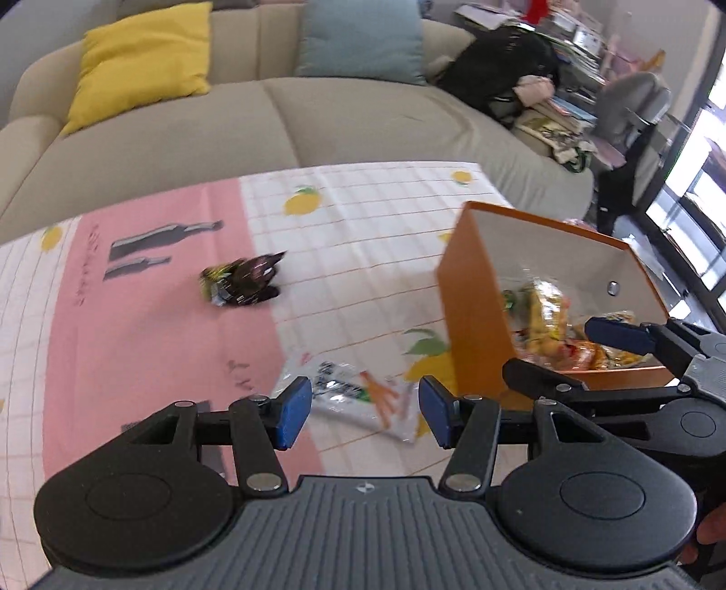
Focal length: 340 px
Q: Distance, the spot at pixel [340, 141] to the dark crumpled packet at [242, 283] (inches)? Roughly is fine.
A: 17 in
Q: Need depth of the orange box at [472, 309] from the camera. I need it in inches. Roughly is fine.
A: 13 in
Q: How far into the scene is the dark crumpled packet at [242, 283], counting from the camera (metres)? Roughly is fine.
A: 0.35 m
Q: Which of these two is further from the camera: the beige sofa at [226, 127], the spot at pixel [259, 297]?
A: the beige sofa at [226, 127]
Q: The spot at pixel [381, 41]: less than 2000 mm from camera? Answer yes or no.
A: yes
